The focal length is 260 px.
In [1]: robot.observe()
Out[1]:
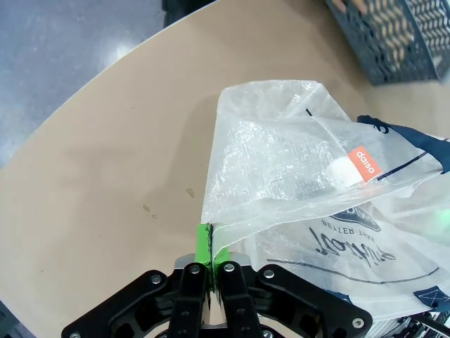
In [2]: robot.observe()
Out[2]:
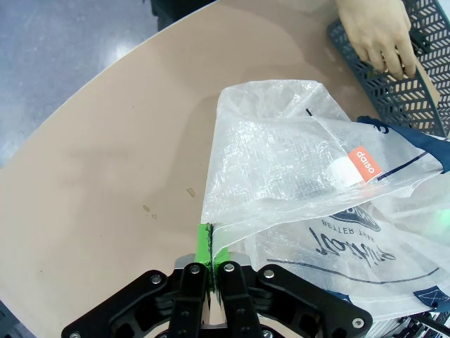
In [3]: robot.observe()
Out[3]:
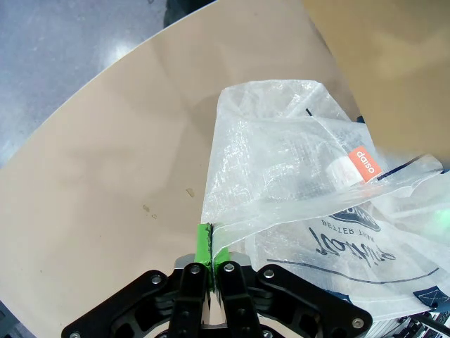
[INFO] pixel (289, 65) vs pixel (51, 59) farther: pixel (51, 59)
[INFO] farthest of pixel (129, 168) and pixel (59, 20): pixel (59, 20)
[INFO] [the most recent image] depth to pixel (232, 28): 312 mm
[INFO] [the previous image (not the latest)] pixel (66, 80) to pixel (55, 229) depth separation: 723 mm
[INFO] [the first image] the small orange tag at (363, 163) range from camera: 196 mm
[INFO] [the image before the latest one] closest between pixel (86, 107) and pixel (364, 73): pixel (86, 107)
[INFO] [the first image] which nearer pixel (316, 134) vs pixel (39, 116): pixel (316, 134)
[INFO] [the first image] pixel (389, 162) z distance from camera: 221 mm
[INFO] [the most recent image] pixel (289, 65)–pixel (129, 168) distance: 258 mm
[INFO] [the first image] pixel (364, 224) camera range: 239 mm
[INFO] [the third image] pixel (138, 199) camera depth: 304 mm
